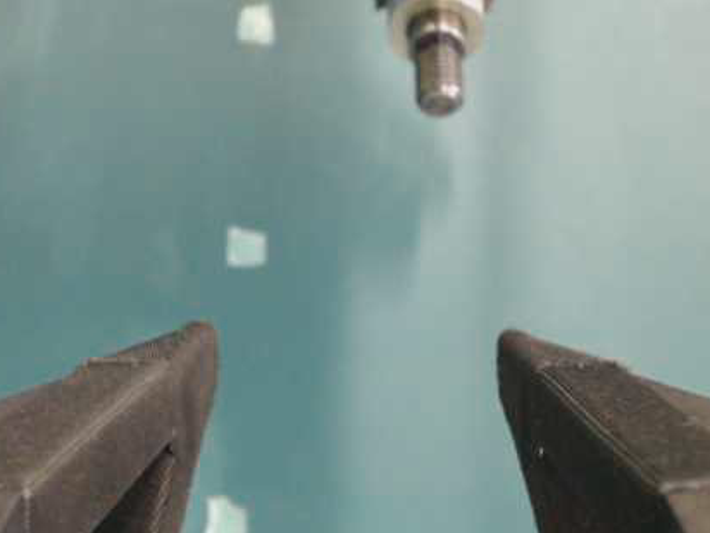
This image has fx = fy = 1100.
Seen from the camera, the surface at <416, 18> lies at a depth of 251 mm.
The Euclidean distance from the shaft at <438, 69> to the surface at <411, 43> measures 14 mm.
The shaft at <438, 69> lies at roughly 243 mm from the camera.
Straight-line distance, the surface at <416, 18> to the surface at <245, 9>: 121 mm.
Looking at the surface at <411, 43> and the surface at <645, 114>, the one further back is the surface at <645, 114>.
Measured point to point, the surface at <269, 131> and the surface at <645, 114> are 124 mm apart.
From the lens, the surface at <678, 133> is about 357 mm away.
